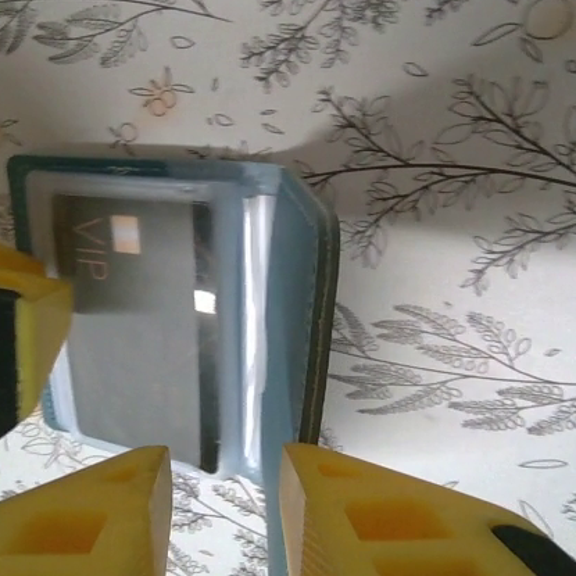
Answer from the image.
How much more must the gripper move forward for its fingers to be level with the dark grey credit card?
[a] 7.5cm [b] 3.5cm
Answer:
[a]
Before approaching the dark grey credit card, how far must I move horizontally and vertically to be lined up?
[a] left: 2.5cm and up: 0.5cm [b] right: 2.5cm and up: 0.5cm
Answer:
[a]
